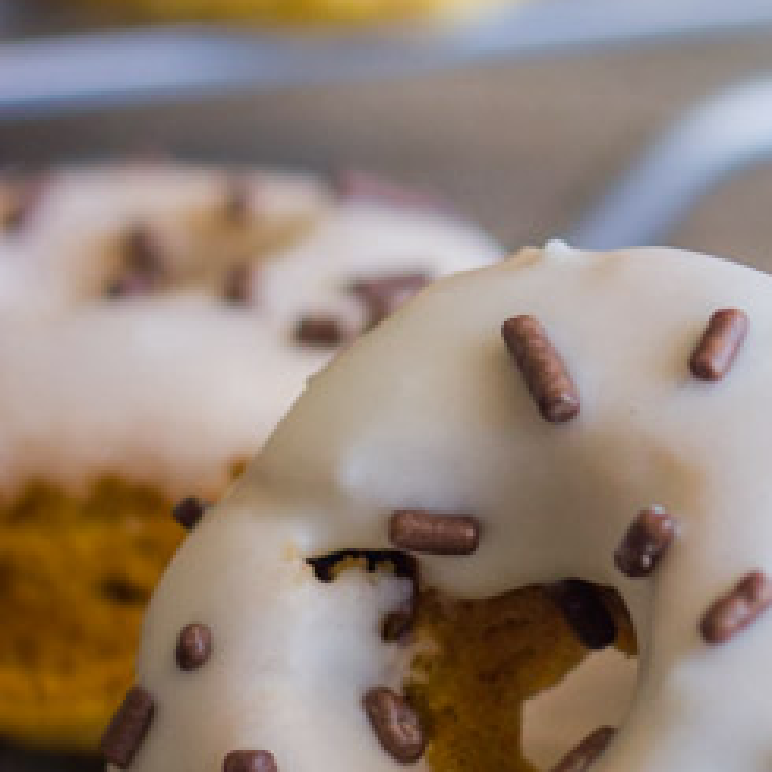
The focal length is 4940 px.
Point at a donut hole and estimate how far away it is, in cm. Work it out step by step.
Location: (515, 682)
Opposite edges: (426, 735), (628, 616)
Apparent size = √((628 - 426)² + (735 - 616)²) = 234 px
Actual size ≈ 1.7 cm
Distance from the camera = focal length × actual size / apparent size = 4940 × 1.7 / 234 = 35.9 cm
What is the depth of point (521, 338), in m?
0.343
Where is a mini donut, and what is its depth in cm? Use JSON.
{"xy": [691, 767], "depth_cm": 32.7}
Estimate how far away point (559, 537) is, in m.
0.343
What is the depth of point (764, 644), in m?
0.329
